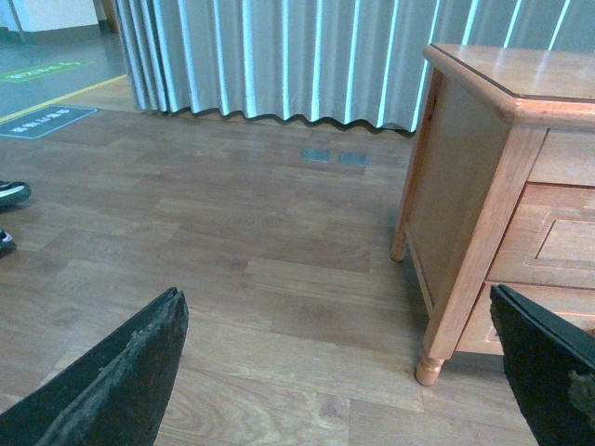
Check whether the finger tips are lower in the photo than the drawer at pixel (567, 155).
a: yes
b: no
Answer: a
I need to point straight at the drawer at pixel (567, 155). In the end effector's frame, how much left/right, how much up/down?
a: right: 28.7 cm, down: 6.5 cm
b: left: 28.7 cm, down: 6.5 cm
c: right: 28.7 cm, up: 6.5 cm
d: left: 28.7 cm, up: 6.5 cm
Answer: a
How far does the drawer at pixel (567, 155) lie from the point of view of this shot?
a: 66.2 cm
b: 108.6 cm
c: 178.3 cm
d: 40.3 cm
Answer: d
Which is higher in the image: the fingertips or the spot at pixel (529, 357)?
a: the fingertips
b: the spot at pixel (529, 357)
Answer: a
